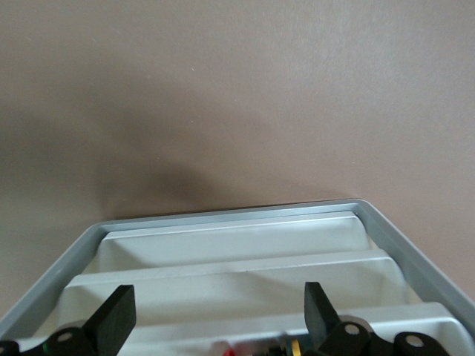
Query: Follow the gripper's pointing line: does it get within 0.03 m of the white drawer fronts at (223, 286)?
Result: yes
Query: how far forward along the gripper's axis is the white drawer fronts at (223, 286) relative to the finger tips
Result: approximately 0.034 m
